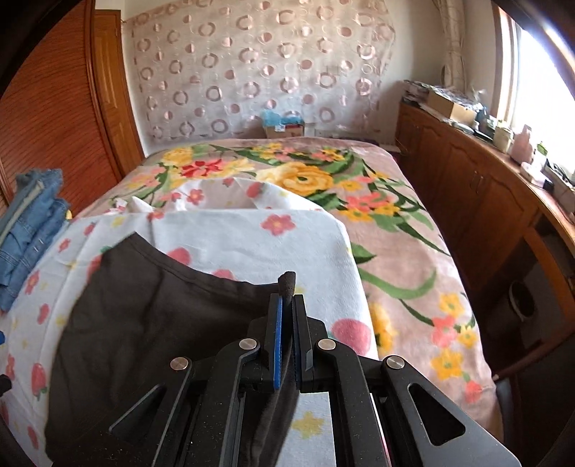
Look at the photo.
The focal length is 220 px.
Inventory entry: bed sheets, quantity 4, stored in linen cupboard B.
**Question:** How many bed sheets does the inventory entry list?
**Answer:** 4 bed sheets

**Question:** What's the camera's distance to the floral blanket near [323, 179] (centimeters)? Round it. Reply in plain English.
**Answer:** The camera is 92 cm from the floral blanket near [323, 179].

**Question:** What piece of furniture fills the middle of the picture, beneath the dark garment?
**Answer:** It is a bed.

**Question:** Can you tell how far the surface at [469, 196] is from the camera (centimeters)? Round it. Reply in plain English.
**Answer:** Somewhere near 97 cm.

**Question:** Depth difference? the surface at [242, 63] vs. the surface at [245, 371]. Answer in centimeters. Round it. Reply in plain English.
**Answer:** Just about 136 cm.

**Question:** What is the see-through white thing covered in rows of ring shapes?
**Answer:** A sheer curtain

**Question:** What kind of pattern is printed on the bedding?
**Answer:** Floral

